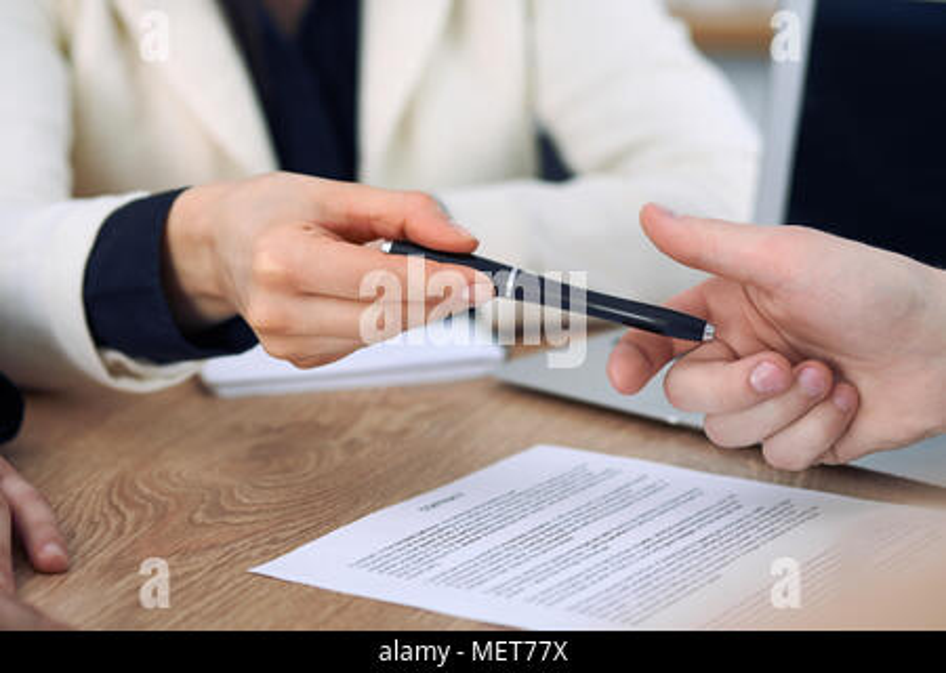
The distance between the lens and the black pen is 60.3 centimetres.
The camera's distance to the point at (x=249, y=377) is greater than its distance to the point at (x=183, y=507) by 15.4 centimetres.
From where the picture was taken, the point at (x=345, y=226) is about 65.2 centimetres away.
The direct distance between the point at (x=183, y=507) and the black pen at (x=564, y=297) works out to 18.1 centimetres.
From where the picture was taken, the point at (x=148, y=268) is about 71.2 centimetres away.
